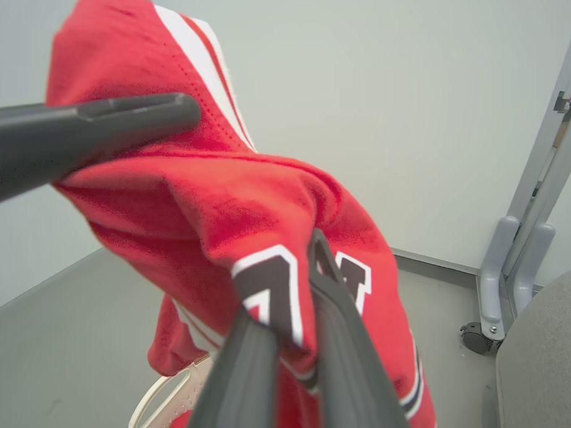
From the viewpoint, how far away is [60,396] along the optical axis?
559mm

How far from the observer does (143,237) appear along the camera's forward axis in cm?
9.5

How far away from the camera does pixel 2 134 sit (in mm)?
68

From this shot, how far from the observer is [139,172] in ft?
0.282

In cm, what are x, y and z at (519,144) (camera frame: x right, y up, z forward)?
(46.8, 13.9, 59.2)

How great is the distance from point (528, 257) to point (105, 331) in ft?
3.175

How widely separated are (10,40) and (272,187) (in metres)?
0.754

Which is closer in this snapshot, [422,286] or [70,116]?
[70,116]

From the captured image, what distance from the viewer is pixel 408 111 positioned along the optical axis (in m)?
0.653

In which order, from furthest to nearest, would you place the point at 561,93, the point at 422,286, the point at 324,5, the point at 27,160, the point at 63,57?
the point at 422,286 > the point at 324,5 > the point at 561,93 > the point at 63,57 > the point at 27,160

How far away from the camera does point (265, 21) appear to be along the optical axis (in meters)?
0.694

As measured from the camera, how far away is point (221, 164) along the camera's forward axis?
0.308 ft

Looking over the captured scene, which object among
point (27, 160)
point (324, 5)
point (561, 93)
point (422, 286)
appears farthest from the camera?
point (422, 286)

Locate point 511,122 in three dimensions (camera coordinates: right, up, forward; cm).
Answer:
(44.5, 18.0, 58.3)

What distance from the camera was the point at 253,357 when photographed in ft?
0.201

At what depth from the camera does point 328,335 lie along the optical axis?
0.218 feet

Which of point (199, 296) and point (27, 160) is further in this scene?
point (199, 296)

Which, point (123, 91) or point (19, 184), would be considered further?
point (123, 91)

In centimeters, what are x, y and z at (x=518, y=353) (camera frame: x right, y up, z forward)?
(33.0, -19.8, 42.0)

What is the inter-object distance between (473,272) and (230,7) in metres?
0.881

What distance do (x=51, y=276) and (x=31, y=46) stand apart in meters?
0.510

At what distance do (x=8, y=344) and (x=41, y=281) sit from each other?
0.149 m

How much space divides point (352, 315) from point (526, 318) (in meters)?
0.511
